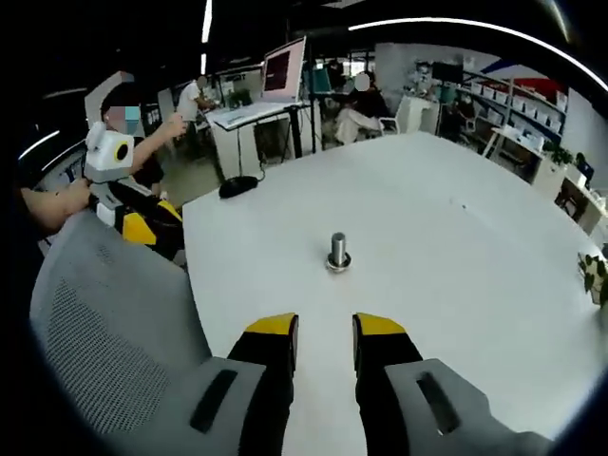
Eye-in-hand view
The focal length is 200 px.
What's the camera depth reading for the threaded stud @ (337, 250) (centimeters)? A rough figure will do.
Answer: About 28 cm.
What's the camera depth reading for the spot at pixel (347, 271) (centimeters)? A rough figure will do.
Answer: About 31 cm.
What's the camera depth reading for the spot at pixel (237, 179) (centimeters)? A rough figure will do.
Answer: About 51 cm.
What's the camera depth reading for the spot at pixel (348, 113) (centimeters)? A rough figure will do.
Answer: About 210 cm.
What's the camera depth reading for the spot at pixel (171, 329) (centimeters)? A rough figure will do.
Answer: About 20 cm.
